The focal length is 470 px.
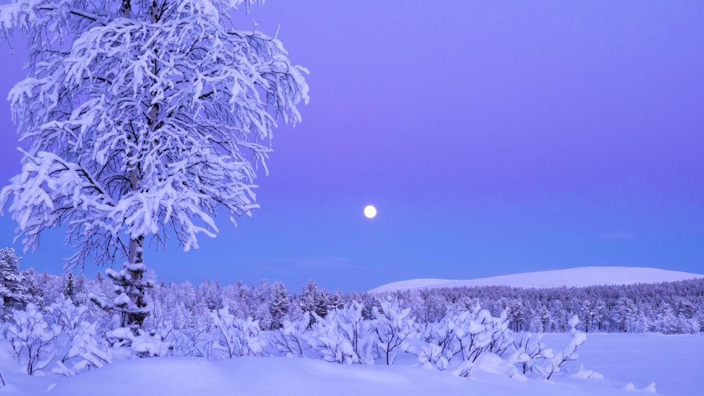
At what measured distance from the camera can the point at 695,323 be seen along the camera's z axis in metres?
71.1

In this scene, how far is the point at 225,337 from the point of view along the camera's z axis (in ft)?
15.4

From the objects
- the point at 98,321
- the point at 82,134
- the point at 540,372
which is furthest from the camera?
the point at 98,321

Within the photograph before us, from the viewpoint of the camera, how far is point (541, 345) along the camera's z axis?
16.2 ft

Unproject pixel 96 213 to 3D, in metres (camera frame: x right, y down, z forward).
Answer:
(-3.24, 0.20, 5.96)

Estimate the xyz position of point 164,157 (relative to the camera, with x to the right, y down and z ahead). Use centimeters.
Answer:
(-286, -61, 719)

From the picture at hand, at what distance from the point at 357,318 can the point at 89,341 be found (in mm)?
2550

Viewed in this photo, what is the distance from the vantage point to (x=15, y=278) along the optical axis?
31141mm

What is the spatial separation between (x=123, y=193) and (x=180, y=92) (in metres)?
2.33

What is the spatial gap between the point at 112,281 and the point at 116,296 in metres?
0.19

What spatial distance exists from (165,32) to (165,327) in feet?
13.1

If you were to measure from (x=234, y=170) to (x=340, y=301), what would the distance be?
60.2 meters

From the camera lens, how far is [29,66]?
7277mm

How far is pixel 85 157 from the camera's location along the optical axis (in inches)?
262

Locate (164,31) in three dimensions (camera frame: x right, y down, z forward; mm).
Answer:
(-2537, -2256, 6371)

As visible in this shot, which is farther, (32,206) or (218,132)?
(218,132)

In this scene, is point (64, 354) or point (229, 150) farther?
point (229, 150)

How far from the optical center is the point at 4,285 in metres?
31.1

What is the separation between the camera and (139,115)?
6262mm

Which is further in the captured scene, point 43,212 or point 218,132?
point 218,132

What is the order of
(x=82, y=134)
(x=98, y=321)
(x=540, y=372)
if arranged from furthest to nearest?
1. (x=98, y=321)
2. (x=82, y=134)
3. (x=540, y=372)

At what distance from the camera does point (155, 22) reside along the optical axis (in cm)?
707

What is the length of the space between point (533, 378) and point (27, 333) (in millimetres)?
5254
